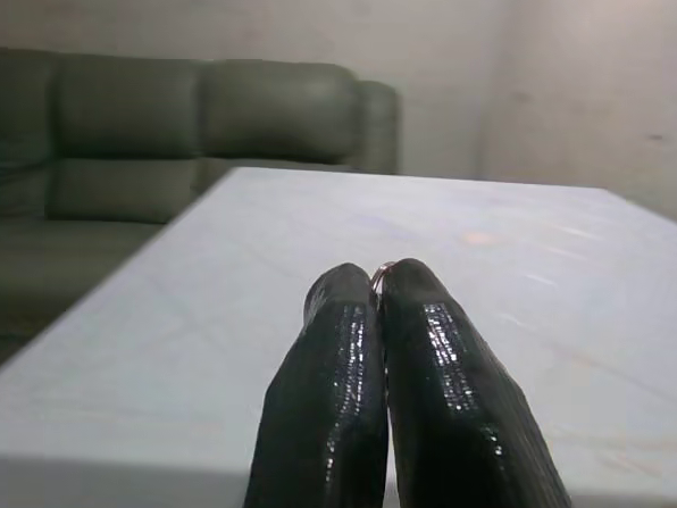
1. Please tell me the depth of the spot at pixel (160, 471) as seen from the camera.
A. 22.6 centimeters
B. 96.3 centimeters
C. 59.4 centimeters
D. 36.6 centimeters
A. 22.6 centimeters
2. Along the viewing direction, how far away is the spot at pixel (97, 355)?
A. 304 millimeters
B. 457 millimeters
A. 304 millimeters
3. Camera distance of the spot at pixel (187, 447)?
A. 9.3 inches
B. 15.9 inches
A. 9.3 inches
